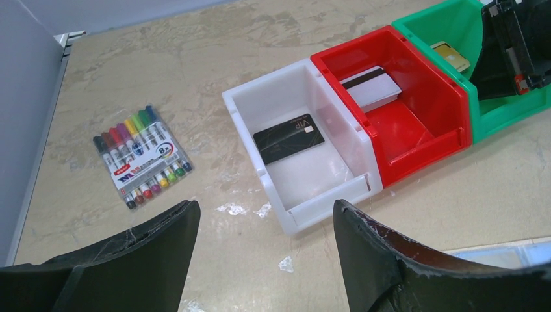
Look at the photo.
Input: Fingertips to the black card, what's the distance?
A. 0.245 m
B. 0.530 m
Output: A
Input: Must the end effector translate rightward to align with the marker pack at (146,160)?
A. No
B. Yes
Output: A
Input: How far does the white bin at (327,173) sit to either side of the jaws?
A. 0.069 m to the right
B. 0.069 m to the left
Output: A
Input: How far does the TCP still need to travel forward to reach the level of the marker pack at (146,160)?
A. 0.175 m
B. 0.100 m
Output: A
